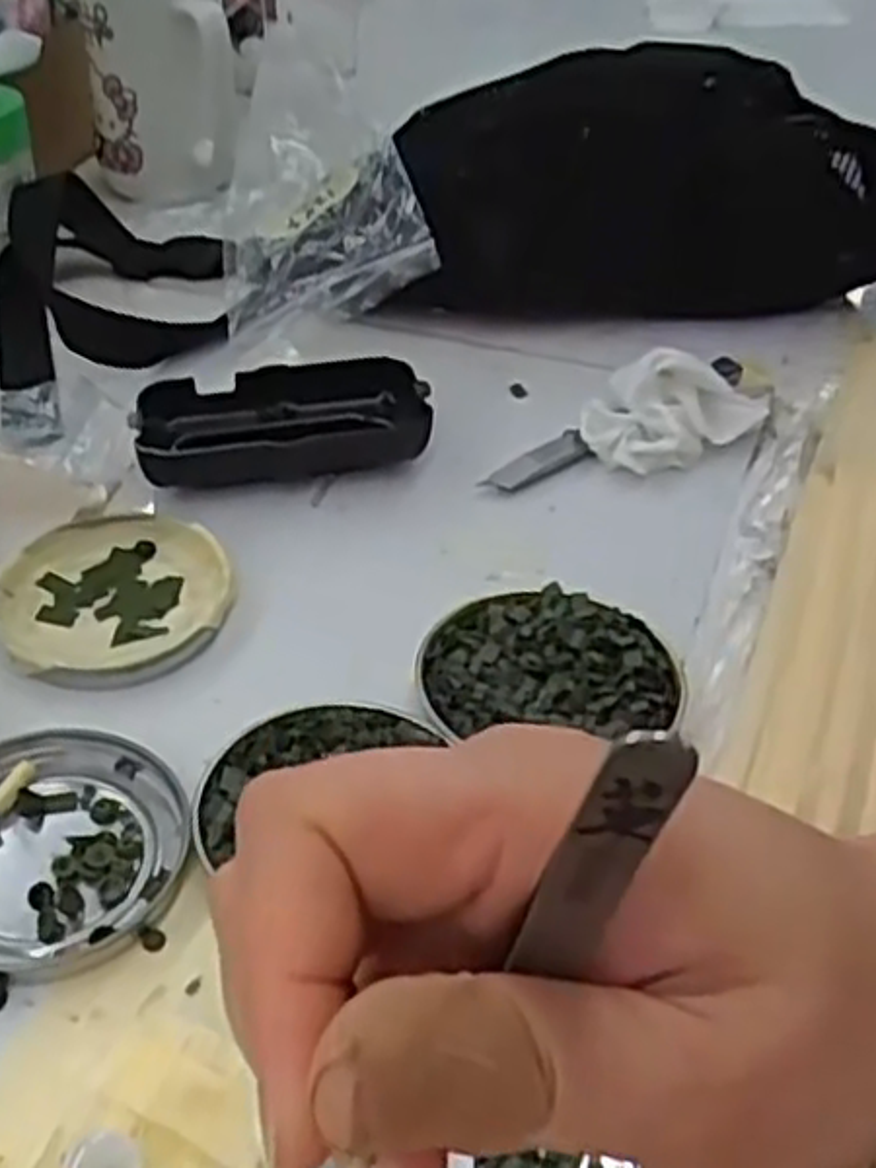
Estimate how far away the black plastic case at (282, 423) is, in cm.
47.8
